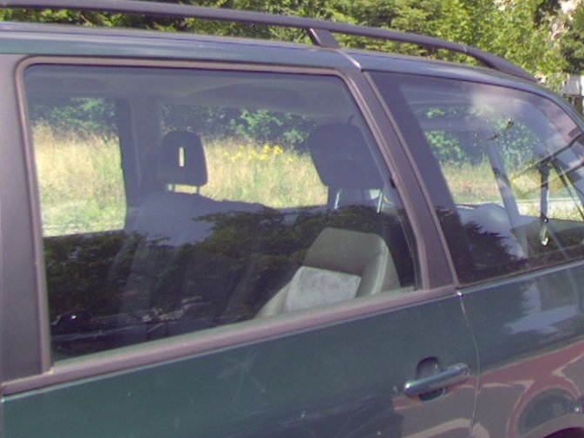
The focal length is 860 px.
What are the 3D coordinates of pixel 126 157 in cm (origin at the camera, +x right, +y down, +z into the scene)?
(-31, -11, 166)

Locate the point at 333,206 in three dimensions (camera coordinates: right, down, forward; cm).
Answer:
(19, -5, 379)

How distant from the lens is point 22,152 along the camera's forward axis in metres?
1.68

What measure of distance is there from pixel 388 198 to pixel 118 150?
2.21m

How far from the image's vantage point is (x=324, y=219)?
3603 millimetres

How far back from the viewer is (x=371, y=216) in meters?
3.82

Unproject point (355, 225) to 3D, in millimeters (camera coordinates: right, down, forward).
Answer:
(280, 23, 3755)

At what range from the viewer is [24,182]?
1.68 m

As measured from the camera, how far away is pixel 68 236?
10.1ft

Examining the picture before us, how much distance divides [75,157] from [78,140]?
0.05 m

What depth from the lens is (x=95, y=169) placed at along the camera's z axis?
1.67 metres

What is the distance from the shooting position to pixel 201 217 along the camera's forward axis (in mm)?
3533

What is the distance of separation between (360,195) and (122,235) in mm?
1044

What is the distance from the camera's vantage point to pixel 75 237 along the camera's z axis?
3.15 meters

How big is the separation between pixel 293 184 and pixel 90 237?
1231mm

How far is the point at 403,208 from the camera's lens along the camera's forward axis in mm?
3688
